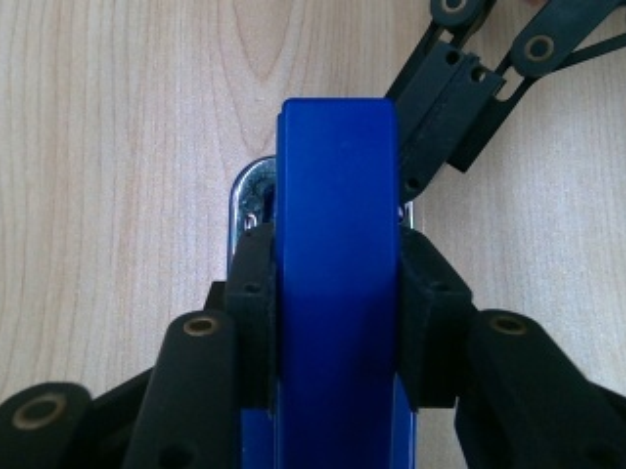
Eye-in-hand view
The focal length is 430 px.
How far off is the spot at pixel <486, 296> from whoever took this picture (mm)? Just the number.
139
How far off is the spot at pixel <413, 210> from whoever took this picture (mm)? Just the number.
142
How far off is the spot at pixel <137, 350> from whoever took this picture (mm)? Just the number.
131
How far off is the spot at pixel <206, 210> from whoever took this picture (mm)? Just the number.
140
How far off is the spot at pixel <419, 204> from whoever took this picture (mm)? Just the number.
143
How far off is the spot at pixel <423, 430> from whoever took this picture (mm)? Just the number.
129
